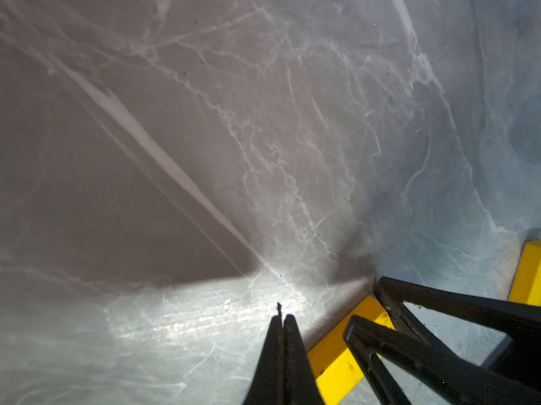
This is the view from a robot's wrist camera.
the surface at x=456, y=308 distance to camera: 11.1 cm
the surface at x=142, y=264 camera depth: 9.5 cm
camera depth of the surface at x=494, y=13: 12.5 cm
further back: the surface at x=468, y=78 or the surface at x=76, y=367: the surface at x=468, y=78
estimated depth of the surface at x=67, y=392: 9.7 cm
the surface at x=214, y=357 distance to camera: 11.6 cm
